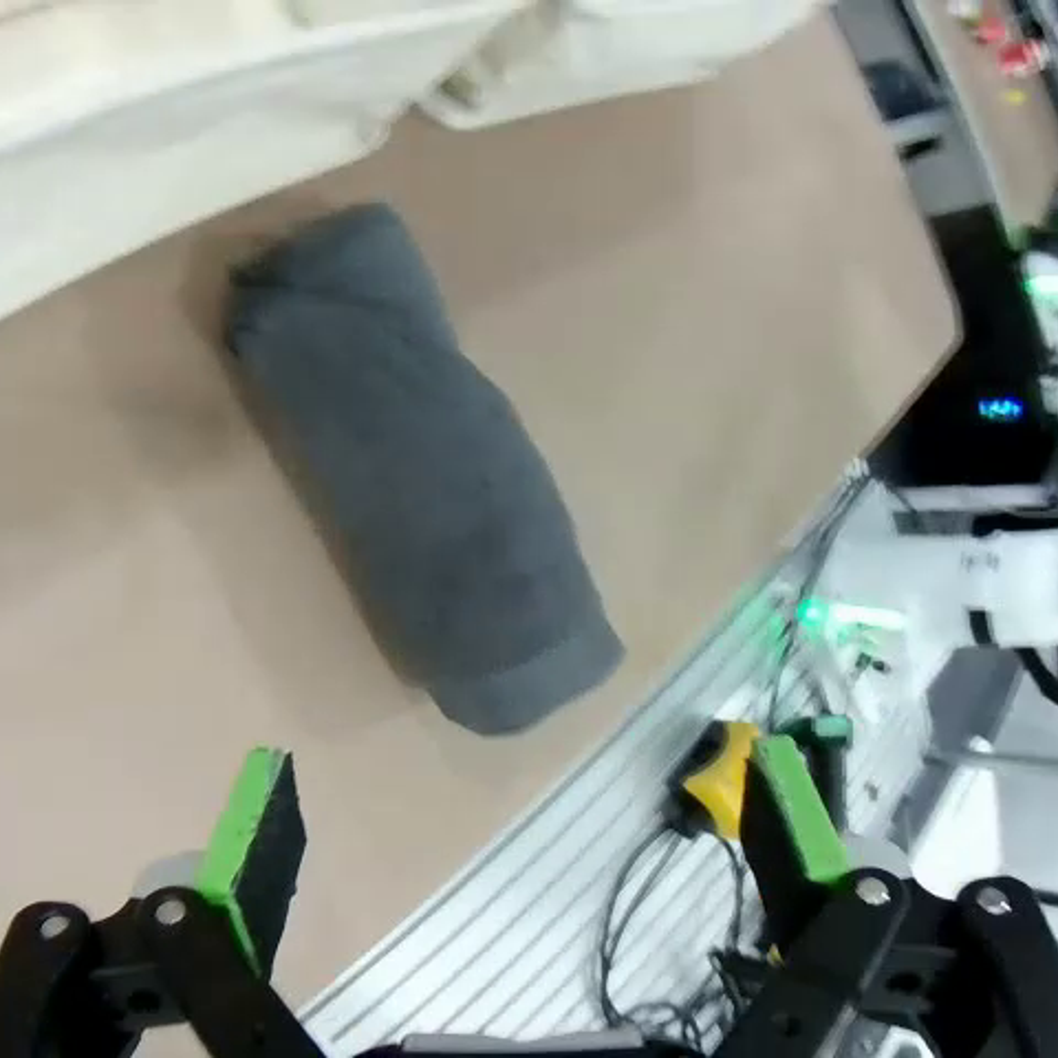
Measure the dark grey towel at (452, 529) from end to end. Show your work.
Real size ~ 20.1 cm
Opposite edges: (298, 231), (547, 713)
Size in the image = sqrt((547 - 298)**2 + (713 - 231)**2) = 543 px
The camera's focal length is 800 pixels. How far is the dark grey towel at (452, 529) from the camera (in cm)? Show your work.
Distance = focal length * real size / size in the image = 800 * 20.1 / 543 = 29.6 cm
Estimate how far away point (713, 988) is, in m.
0.692
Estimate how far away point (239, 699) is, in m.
0.308
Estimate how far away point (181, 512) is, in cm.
29.6
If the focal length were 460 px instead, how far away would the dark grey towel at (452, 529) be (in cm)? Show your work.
Distance = focal length * real size / size in the image = 460 * 20.1 / 543 = 17.0 cm
